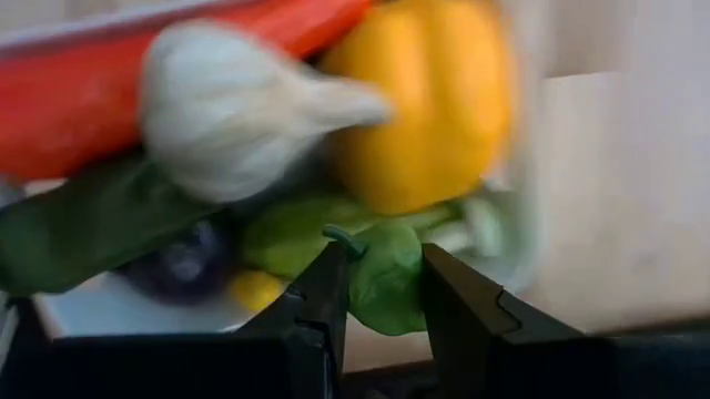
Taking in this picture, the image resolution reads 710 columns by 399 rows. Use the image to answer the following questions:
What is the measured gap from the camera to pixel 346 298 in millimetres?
91

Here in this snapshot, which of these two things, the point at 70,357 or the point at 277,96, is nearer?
the point at 70,357

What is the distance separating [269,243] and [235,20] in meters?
0.10

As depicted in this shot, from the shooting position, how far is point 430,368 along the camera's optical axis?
0.25 metres

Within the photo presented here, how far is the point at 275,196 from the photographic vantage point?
0.18 metres

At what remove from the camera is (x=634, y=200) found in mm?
244

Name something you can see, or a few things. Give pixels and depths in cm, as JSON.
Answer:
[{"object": "green cucumber", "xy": [90, 226], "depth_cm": 11.8}, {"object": "orange carrot", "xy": [67, 105], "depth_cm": 11.0}, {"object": "eggplant", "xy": [182, 266], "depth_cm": 16.8}, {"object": "green leafy vegetable", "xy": [386, 276], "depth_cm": 9.4}]

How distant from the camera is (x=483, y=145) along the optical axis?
13.1 cm

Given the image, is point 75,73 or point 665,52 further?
point 665,52

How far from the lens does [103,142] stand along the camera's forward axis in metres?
0.12

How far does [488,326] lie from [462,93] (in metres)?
0.09

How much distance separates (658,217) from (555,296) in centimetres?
9.0

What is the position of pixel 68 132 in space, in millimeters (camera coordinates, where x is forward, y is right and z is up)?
(113, -91, 22)

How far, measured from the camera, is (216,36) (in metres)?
0.09

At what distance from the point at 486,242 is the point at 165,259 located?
5.83 inches

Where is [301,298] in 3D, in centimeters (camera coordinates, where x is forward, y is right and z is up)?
(7.0, -1.0, -1.9)

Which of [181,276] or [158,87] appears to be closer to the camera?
[158,87]

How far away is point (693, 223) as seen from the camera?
254mm
